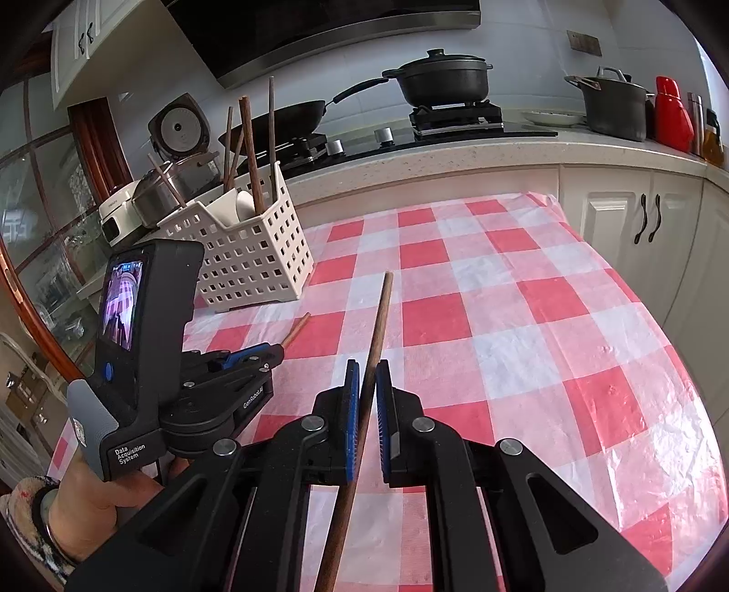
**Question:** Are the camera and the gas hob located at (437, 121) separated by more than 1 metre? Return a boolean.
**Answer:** false

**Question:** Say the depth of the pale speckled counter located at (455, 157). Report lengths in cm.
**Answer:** It's roughly 38.0 centimetres from the lens.

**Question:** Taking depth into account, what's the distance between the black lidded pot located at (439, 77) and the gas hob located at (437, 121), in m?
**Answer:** Looks like 0.111 metres.

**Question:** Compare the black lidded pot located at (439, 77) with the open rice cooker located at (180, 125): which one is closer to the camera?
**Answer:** The black lidded pot is in front.

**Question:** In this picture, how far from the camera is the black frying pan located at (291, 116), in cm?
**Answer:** It's roughly 53.8 centimetres from the lens.

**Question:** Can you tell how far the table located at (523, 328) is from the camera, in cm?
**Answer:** Roughly 20.0 centimetres from the viewpoint.

